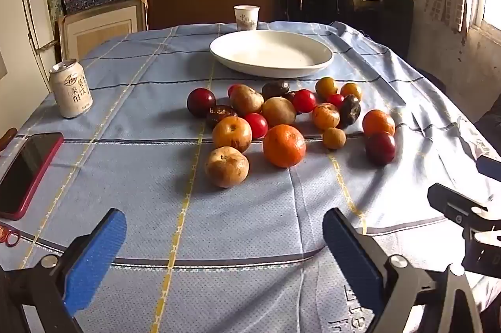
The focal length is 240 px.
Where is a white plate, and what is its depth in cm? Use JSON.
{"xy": [276, 55], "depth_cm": 50.6}
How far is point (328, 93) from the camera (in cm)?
34.9
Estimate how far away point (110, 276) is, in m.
0.156
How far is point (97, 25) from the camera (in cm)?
125.5
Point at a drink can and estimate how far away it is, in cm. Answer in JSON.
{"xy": [66, 79], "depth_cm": 31.6}
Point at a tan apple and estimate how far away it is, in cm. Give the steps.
Position in the image: (226, 166)
Edge pixels: (208, 158), (245, 177)
Apparent size = sqrt((245 - 208)^2 + (177 - 158)^2) = 42 px
Real size: about 4.0 cm
Depth = focal length * real size / apparent size = 240 * 4.0 / 42 = 22.9 cm
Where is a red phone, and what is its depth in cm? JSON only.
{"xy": [21, 178], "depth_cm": 24.0}
